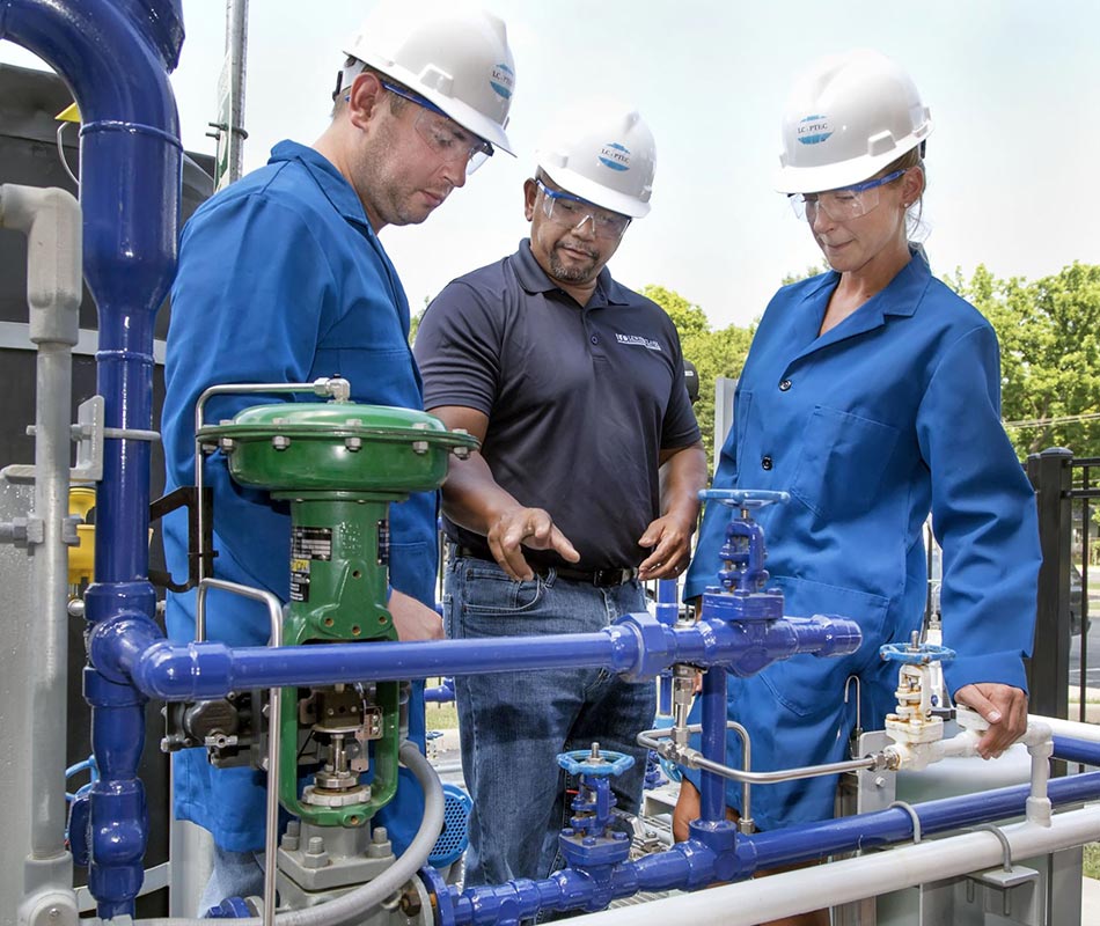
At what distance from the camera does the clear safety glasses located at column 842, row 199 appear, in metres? 2.474 m
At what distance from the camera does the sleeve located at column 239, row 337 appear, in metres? 2.011 m
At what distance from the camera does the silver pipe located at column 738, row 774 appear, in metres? 2.104 m
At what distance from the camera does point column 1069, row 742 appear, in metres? 2.570 m
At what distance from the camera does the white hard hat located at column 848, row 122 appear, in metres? 2.455 m
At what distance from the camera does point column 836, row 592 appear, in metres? 2.383 m
